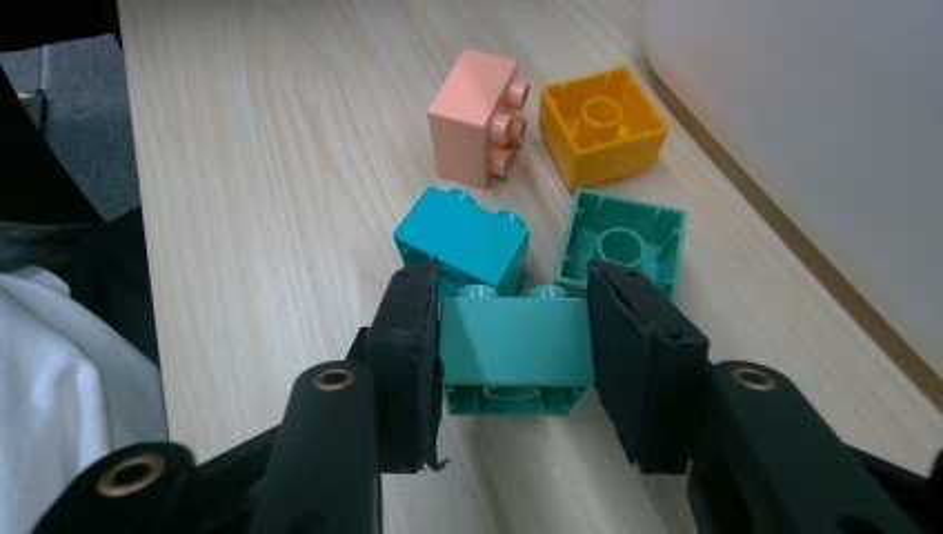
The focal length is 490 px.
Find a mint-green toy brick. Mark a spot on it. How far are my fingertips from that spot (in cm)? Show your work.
Where the fingertips would meet: at (508, 294), depth ≈ 11.2 cm
Mint-green toy brick: at (514, 345), depth ≈ 9.5 cm
Forward = object depth - fingertip depth = 9.5 - 11.2 = -1.7 cm
Right of the fingertips ≈ 0.0 cm
Down from the fingertips ≈ 0.9 cm
Total distance = √(forward² + right² + down²) = √((-1.7)² + 0.0² + 0.9²) = 1.9 cm
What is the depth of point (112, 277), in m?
0.235
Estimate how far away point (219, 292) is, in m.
0.158
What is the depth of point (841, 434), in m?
0.128
